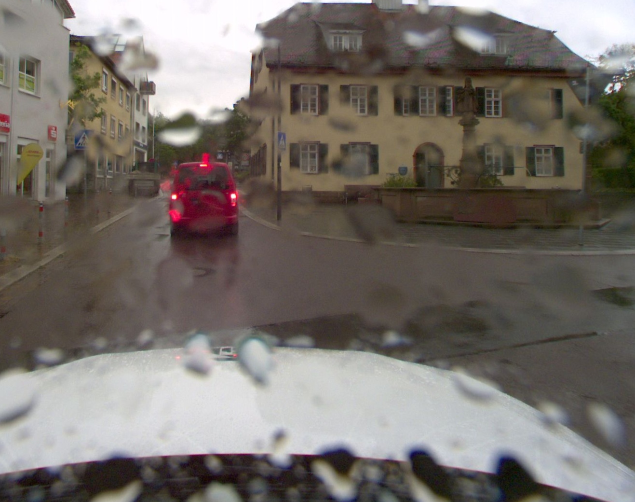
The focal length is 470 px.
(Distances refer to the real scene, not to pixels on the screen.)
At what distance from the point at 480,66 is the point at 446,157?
4.96 m

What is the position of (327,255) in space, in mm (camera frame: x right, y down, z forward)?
(134, 59, 8988)

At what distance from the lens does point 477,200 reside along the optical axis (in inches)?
563

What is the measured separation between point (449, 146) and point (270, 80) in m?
10.0

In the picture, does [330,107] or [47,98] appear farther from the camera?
[330,107]

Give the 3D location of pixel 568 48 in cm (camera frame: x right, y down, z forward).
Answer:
(1405, -1152, 2844)

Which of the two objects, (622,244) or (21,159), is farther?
(21,159)

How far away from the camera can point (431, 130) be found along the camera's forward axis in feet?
84.2

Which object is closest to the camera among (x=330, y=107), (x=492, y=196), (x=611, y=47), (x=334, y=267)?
(x=334, y=267)

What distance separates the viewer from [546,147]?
27.2m

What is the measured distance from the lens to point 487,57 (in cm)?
2644

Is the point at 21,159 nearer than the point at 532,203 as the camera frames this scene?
No

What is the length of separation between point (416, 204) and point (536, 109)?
1531 centimetres

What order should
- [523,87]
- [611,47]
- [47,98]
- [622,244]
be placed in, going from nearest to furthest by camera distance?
[622,244] → [47,98] → [523,87] → [611,47]

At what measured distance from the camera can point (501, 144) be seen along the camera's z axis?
2656 cm

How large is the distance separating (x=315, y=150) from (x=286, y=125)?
2.04 meters

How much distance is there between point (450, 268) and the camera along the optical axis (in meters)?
8.13

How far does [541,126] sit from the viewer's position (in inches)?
1057

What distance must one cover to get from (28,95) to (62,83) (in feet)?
9.41

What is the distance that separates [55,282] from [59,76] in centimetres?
1307

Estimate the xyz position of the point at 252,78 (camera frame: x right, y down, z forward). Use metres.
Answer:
(-4.66, -12.36, 32.55)

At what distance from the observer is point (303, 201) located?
2448 centimetres

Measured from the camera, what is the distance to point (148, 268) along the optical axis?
7472 millimetres
